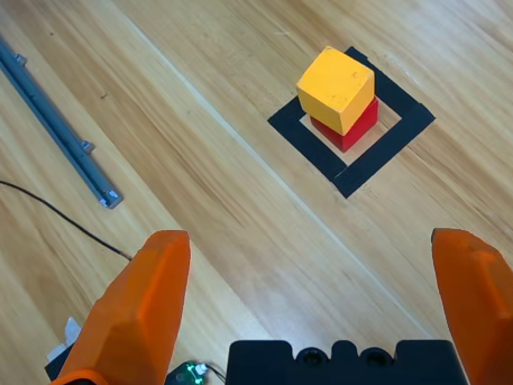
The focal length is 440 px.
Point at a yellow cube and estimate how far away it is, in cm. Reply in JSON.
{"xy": [335, 90], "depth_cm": 30.3}
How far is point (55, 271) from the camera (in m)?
0.39
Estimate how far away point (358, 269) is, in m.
0.35
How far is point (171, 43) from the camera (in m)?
0.43
